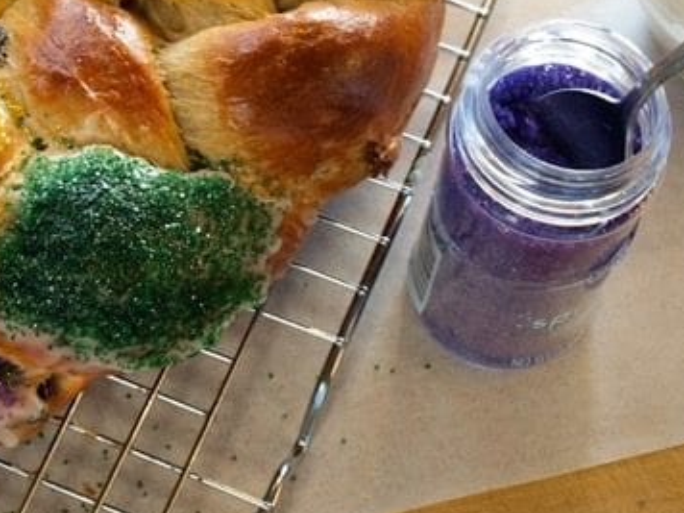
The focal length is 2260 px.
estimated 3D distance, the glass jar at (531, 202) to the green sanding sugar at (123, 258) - 0.105 m
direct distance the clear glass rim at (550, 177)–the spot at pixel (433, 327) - 0.091 m
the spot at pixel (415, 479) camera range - 0.617 m
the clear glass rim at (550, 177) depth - 0.559 m
